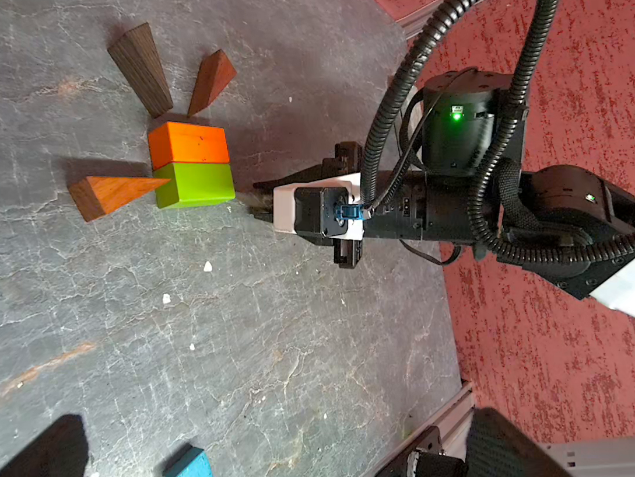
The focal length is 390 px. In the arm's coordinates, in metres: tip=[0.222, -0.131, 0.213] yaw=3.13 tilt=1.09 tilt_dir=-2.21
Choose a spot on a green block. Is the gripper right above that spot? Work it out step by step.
Green block: at (202, 185)
Where the gripper would land: (7, 387)
Gap right in the picture ~ 0.103 m
Gap up in the picture ~ 0.137 m
Picture right, in the arm's axes = (cos(yaw), sin(yaw)) = (cos(3.13), sin(3.13)) = (-1.000, 0.012)
Picture up, in the arm's axes = (-sin(yaw), cos(yaw)) = (-0.012, -1.000)
Move = gap right * picture right + gap up * picture up = 0.103 * (-1.000, 0.012) + 0.137 * (-0.012, -1.000) = (-0.105, -0.136) m
Target = tip + move = (0.222, -0.131) + (-0.105, -0.136) = (0.117, -0.267) m
Distance to move = sqrt((-0.105)**2 + (-0.136)**2) = 0.172 m
Lined up (within 0.02 m)? 0.172 >= 0.02, so no
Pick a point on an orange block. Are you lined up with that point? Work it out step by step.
Orange block: at (179, 141)
Where the gripper would land: (7, 387)
Gap right in the picture ~ 0.078 m
Gap up in the picture ~ 0.165 m
Picture right, in the arm's axes = (cos(yaw), sin(yaw)) = (cos(3.13), sin(3.13)) = (-1.000, 0.012)
Picture up, in the arm's axes = (-sin(yaw), cos(yaw)) = (-0.012, -1.000)
Move = gap right * picture right + gap up * picture up = 0.078 * (-1.000, 0.012) + 0.165 * (-0.012, -1.000) = (-0.080, -0.164) m
Target = tip + move = (0.222, -0.131) + (-0.080, -0.164) = (0.142, -0.295) m
Distance to move = sqrt((-0.080)**2 + (-0.164)**2) = 0.182 m
Lined up (within 0.02 m)? 0.182 >= 0.02, so no
